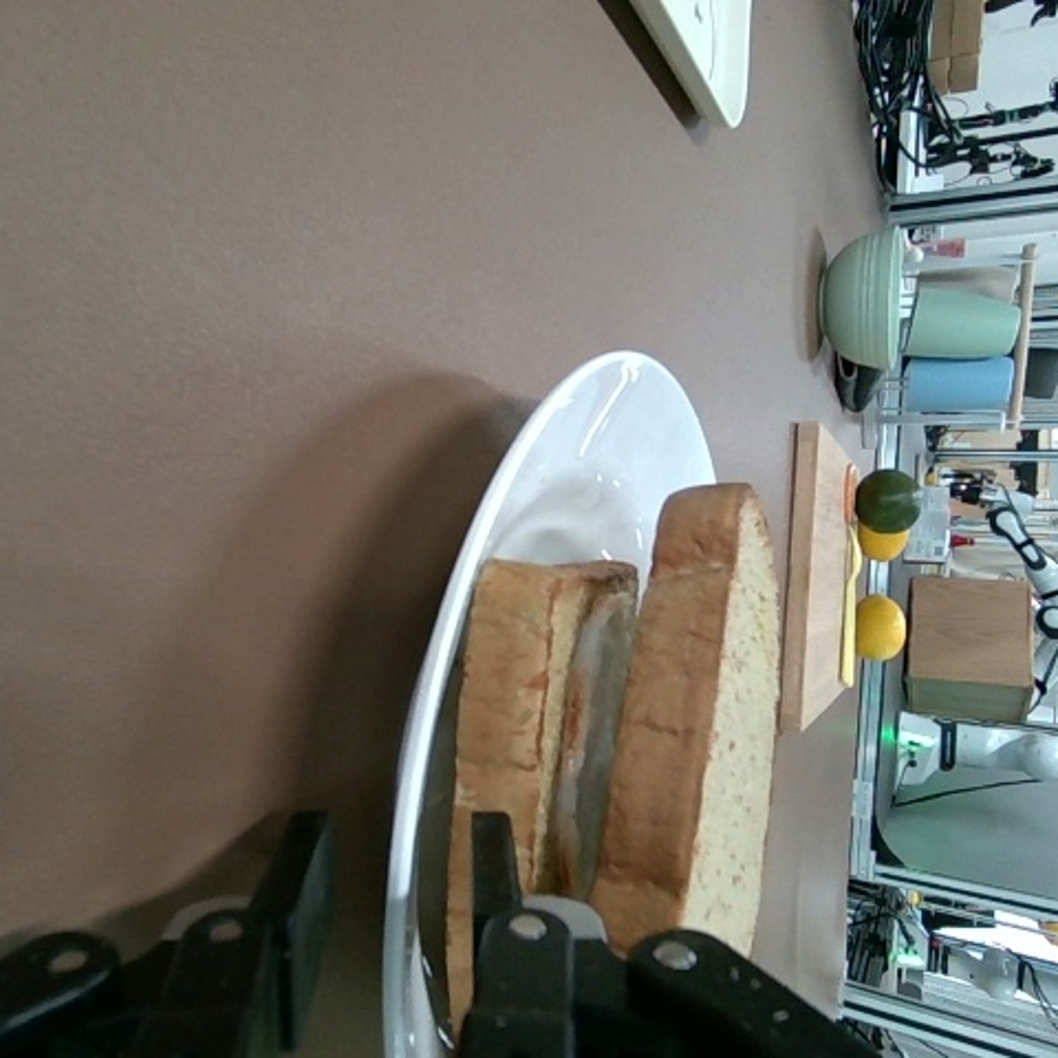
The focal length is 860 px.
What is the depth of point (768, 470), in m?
0.551
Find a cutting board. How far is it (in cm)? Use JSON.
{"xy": [812, 684], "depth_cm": 68.3}
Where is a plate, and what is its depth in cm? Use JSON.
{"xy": [587, 474], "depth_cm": 23.3}
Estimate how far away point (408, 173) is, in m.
0.183
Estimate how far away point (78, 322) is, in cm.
11.6
